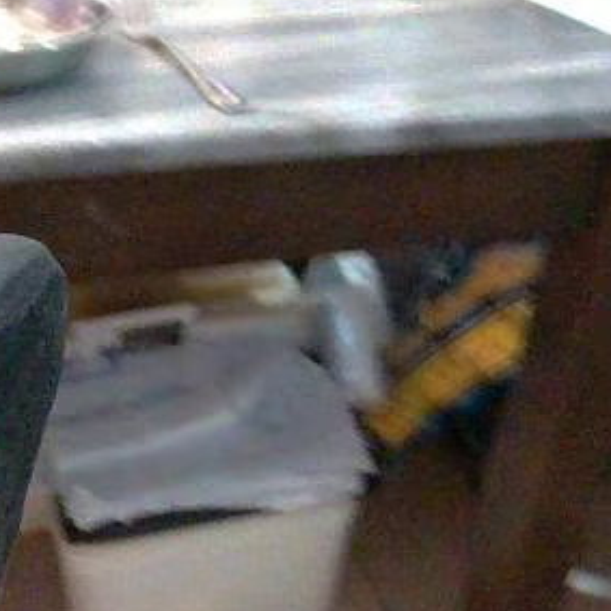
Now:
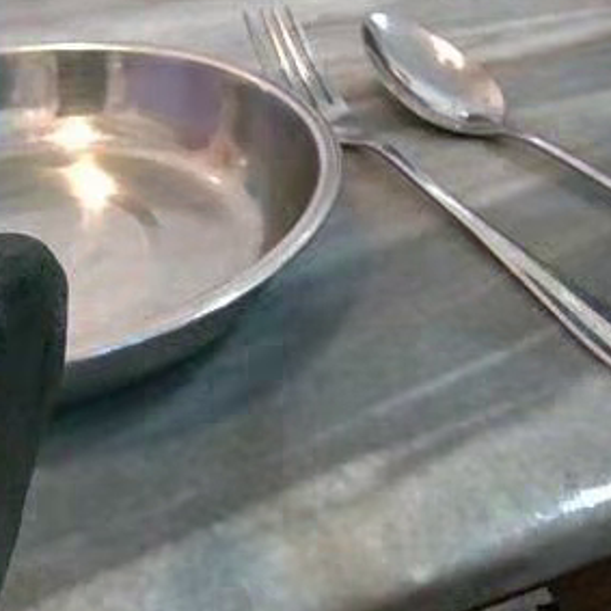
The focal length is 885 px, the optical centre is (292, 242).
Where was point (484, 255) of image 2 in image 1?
[193, 79]
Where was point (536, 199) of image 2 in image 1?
[237, 66]
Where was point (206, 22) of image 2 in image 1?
out of view
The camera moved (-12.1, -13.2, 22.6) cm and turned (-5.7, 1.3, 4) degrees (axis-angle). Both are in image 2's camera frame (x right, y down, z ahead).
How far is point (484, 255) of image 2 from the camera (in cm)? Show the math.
Same point in image 1: (193, 79)
Lens distortion: small
Without the rotation = (193, 79) rotated by (5.7, -1.3, -4) degrees = (155, -6)
Shift in x = 155 − 484 = -329 px
Pixels from centre = 155 − 292 = -137 px
Depth = (focal length × move right − pixels from centre × move ahead) / shift = (885 × (-12.1) − (-137) × 22.6) / (-329) = (-10708.5 − (-3096.2)) / (-329) = -7612.3 / (-329) = 23.1 cm
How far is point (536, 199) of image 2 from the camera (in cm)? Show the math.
Same point in image 1: (237, 66)
Lens distortion: small
Without the rotation = (237, 66) rotated by (5.7, -1.3, -4) degrees = (200, -23)
Shift in x = 200 − 536 = -336 px
Pixels from centre = 200 − 292 = -92 px
Depth = (focal length × move right − pixels from centre × move ahead) / shift = (885 × (-12.1) − (-92) × 22.6) / (-336) = (-10708.5 − (-2079.2)) / (-336) = -8629.3 / (-336) = 25.7 cm
